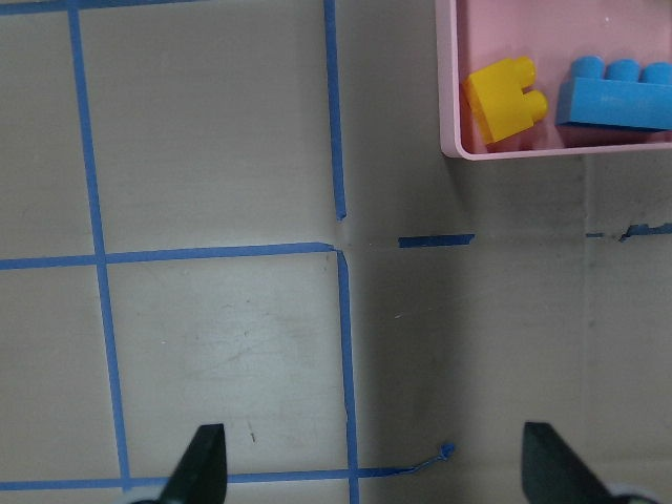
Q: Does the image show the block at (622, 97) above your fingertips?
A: yes
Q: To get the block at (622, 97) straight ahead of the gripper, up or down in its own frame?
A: up
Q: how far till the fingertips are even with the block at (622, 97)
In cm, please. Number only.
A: 28
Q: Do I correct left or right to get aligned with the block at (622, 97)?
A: right
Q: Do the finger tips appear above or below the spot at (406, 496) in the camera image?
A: above
